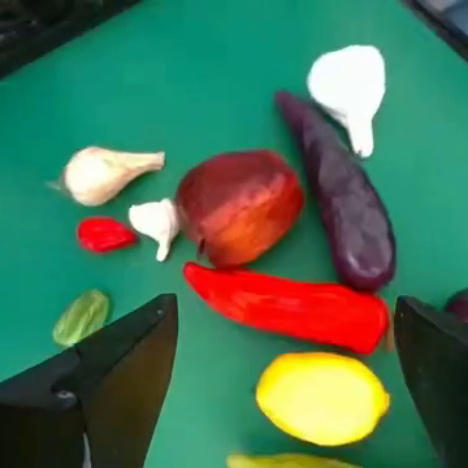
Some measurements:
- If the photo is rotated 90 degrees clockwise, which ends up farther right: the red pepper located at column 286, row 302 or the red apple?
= the red apple
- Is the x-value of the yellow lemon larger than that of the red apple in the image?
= yes
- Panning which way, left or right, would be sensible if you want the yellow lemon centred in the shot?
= right
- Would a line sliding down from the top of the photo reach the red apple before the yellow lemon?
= yes
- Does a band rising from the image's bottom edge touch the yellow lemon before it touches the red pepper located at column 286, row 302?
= yes
